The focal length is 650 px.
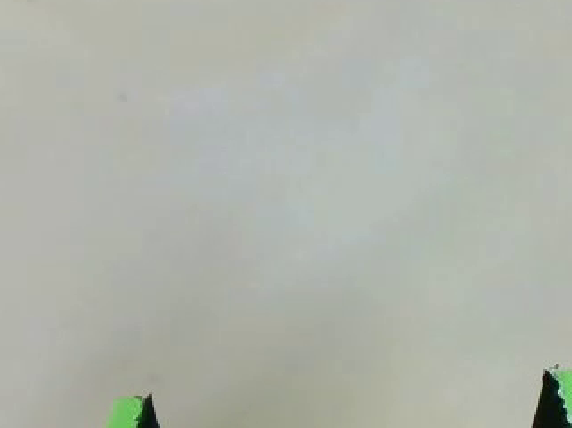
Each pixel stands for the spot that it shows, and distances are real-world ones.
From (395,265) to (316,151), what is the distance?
78 millimetres

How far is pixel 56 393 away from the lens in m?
0.339

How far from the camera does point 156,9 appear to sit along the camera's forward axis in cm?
35.0

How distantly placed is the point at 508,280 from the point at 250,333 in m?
0.155

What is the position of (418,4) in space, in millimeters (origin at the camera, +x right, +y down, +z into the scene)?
(78, -125, 367)

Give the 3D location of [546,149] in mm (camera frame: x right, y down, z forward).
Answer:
(158, -40, 374)

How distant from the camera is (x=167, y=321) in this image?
347mm

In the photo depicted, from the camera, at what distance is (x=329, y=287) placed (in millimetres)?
357

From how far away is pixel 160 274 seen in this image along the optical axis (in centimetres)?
34.7

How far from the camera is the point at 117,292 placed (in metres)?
0.344

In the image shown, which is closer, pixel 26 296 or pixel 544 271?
pixel 26 296

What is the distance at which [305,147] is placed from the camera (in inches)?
14.09

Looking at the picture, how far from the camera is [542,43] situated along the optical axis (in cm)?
37.6

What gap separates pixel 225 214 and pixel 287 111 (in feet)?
0.217

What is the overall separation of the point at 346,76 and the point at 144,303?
0.169 m

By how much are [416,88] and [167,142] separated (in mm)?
144

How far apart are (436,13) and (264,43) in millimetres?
105

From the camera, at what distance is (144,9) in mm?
349

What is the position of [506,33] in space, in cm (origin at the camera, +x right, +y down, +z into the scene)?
(13.4, -11.2, 37.3)
